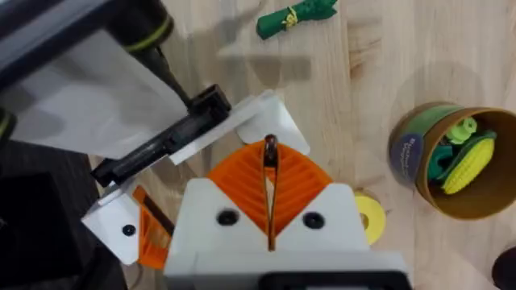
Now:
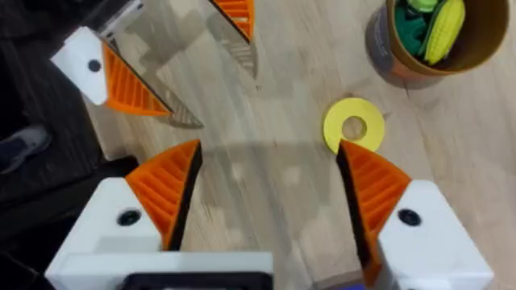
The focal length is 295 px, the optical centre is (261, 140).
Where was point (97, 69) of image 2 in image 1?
[132, 232]
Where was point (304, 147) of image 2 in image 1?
hidden
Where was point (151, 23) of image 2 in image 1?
hidden
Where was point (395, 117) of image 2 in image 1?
[396, 213]
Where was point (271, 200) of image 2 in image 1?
hidden
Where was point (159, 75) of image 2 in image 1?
hidden
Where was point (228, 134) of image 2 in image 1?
hidden
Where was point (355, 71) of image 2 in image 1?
[371, 168]
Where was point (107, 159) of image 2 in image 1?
hidden
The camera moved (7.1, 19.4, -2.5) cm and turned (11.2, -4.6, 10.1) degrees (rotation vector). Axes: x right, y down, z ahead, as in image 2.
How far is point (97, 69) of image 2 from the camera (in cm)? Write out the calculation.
Same point in image 1: (132, 232)
Lens distortion: small
Without the rotation = (132, 232) rotated by (-11.2, 4.6, -10.1) degrees = (173, 317)
Shift in y = 317 - 69 = 248 px
Pixels from centre = 317 - 140 = 177 px
Depth = (focal length * move down - pixels from centre * move ahead) / shift = (295 * 19.4 - 177 * (-2.5)) / 248 = (5723 - (-442.5)) / 248 = 6165.5 / 248 = 24.9 cm
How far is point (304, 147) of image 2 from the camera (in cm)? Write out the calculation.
Same point in image 1: hidden, so can't triangulate
Depth ~ 43.6 cm
